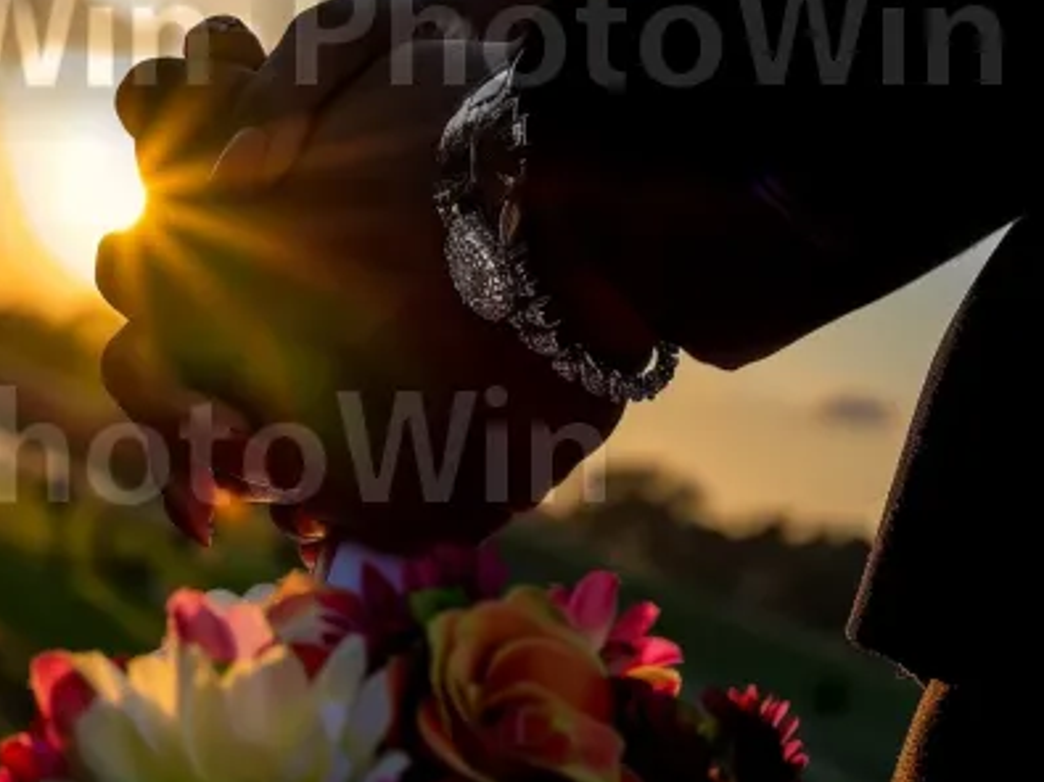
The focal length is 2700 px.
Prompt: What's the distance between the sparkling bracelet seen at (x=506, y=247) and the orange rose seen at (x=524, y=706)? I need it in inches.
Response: About 3.7 in.

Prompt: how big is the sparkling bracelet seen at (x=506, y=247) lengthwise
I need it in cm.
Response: Maybe 6.7 cm.

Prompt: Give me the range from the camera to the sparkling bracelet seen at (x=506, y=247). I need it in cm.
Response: It's about 54.6 cm away.

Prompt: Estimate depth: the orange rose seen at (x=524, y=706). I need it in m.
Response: The depth is 0.543 m.

